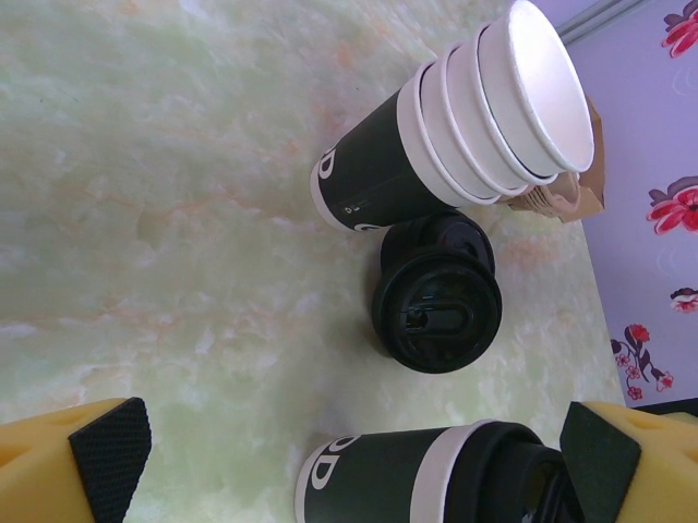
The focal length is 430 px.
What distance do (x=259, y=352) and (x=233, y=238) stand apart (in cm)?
6.9

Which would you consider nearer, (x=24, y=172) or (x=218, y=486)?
(x=24, y=172)

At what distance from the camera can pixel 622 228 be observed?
2.282ft

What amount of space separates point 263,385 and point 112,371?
7.9cm

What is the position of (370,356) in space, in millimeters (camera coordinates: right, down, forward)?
(15, 68, 303)

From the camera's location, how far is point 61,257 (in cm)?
19.2

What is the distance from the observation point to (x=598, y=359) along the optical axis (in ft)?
1.924

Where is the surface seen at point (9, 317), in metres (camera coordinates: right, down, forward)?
(-0.139, 0.023, 0.174)

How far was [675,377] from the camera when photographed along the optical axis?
24.93 inches

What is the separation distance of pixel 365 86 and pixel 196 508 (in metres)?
0.336

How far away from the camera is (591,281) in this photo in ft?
2.113

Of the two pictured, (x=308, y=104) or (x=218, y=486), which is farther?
(x=308, y=104)

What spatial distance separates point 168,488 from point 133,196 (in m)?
0.144

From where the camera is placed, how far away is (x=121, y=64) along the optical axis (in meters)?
0.232

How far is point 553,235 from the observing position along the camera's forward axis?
58.6cm

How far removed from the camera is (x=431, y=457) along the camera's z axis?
18.3cm

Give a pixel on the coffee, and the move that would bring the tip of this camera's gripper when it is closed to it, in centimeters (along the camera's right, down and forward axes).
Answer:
[424,473], offset (3.1, 5.9, 8.4)

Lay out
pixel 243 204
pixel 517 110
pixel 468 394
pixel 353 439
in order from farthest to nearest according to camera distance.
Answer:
pixel 468 394 > pixel 243 204 > pixel 353 439 > pixel 517 110
